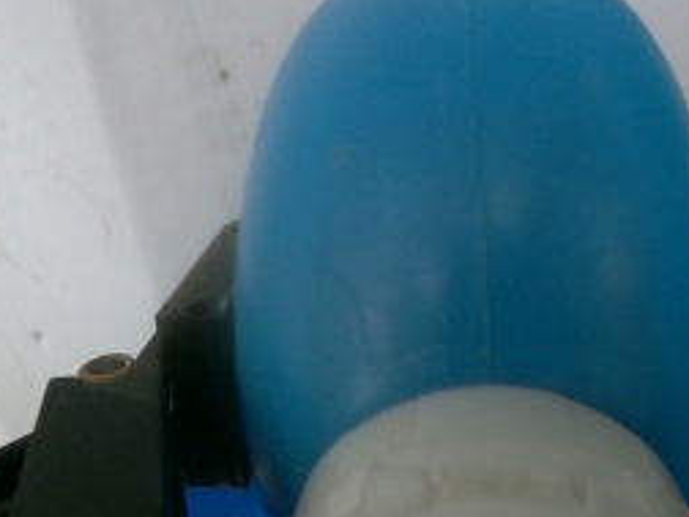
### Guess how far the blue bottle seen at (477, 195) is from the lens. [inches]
2.6

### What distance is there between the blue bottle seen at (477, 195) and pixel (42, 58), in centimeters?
21.2

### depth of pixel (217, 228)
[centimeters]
24.1

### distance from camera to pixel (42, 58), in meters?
0.223

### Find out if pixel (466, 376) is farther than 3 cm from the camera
Yes.

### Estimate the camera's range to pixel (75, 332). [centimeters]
27.2

